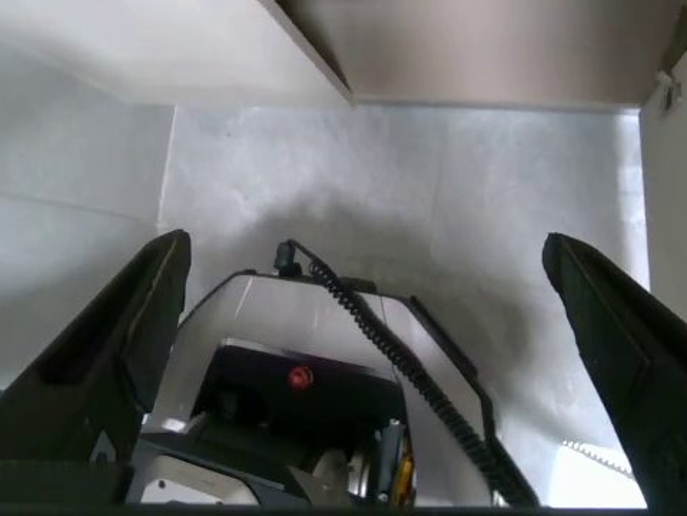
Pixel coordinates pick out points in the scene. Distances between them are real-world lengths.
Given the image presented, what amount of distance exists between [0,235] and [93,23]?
36.5cm

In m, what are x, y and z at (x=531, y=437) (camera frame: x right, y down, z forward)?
(0.281, 0.269, 0.702)

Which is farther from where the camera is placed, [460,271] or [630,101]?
[460,271]

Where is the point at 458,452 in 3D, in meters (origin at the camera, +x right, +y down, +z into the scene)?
(0.125, 0.210, 0.508)

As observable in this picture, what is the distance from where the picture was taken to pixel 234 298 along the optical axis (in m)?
0.609

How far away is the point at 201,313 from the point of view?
621mm

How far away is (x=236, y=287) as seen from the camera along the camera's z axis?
2.005 ft

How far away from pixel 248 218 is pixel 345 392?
0.460 meters

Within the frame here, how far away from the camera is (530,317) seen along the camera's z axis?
71.2 centimetres

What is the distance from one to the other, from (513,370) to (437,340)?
0.250 metres

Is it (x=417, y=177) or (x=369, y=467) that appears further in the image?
(x=417, y=177)

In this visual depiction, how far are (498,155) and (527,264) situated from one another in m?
0.179

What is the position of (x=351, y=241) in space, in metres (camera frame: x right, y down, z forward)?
(0.013, -0.029, 0.824)

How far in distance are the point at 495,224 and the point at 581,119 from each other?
200 mm

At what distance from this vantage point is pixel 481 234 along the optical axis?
751 mm

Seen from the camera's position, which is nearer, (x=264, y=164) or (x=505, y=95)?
(x=505, y=95)

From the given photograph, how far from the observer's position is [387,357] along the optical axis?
534 millimetres

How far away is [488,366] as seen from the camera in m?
0.730

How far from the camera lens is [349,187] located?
83.2 cm

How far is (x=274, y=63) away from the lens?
54.8 cm

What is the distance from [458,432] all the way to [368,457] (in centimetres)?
10.5
